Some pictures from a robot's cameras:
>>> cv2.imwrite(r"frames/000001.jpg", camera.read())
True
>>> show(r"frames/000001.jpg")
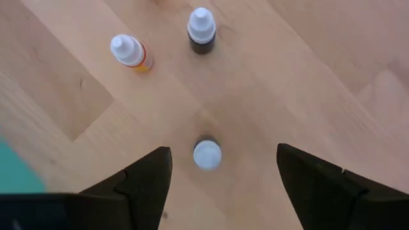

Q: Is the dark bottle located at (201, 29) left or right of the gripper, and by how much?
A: 1.3 cm left
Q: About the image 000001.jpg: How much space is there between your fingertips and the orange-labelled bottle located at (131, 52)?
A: 7.9 cm
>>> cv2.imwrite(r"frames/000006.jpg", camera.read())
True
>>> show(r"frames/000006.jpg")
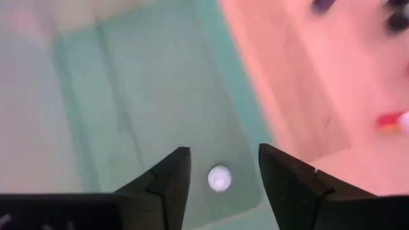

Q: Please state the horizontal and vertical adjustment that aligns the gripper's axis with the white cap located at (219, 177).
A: 0.0 cm left and 4.5 cm down
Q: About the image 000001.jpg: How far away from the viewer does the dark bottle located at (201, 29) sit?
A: 12.2 cm
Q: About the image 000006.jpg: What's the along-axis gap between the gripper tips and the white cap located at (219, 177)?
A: 3.6 cm
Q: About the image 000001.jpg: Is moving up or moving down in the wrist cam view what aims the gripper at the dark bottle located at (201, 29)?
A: up
